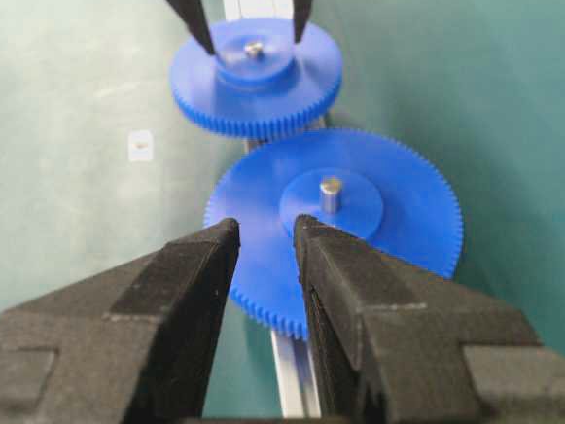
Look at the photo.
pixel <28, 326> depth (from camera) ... 7.7 cm
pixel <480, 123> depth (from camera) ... 48.5 cm
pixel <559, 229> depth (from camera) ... 42.0 cm
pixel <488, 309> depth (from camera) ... 8.2 cm
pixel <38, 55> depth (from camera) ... 57.7 cm
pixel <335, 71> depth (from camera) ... 41.2 cm
